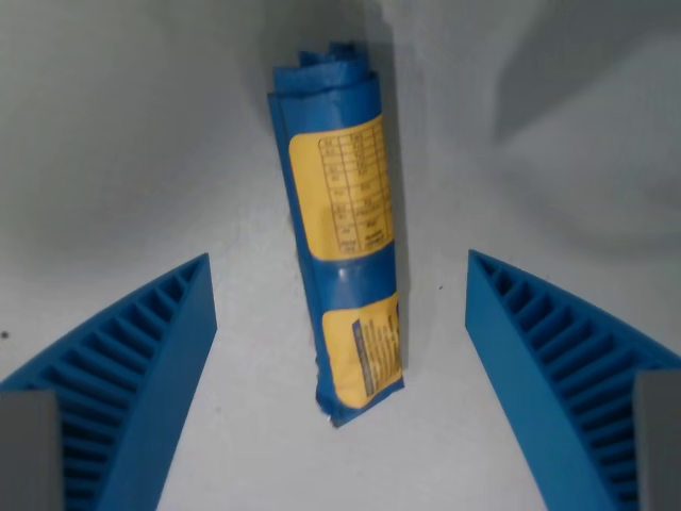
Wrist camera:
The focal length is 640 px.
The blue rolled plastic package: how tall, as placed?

about 1.1 inches

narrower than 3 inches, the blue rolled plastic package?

yes

